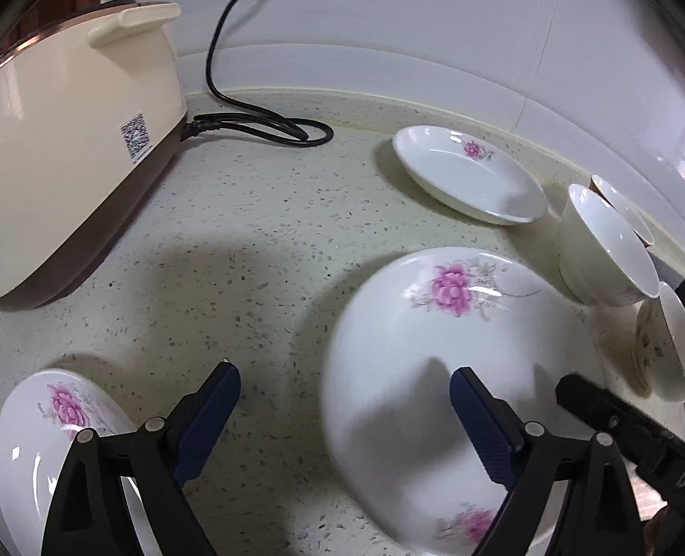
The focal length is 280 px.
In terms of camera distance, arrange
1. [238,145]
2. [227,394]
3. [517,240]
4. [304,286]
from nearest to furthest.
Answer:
[227,394]
[304,286]
[517,240]
[238,145]

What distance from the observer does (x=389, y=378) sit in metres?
0.120

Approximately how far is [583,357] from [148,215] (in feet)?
1.013

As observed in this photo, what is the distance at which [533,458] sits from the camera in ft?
0.166

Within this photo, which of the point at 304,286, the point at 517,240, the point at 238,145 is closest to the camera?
the point at 304,286

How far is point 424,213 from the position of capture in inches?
7.98

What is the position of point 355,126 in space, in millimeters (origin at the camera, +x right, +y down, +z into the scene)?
(14, -169, 283)

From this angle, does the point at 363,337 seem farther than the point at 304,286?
No

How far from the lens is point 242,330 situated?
0.434 ft

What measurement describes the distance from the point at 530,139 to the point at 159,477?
41.4cm

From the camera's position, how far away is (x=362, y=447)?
0.100m

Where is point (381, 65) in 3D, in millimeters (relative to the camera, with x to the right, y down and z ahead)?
(40, -224, 234)

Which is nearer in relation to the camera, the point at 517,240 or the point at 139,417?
the point at 139,417

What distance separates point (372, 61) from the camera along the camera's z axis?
231 mm

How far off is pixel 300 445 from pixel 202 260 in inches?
4.64

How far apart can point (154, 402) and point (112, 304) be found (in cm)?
7.2

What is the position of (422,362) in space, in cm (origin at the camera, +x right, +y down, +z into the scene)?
(3.8, 4.0, 12.7)

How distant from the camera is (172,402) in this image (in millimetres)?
105

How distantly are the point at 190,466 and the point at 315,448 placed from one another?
0.056 metres

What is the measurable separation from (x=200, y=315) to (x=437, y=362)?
12.3 cm

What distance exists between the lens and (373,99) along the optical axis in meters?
0.260

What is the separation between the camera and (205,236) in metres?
0.168
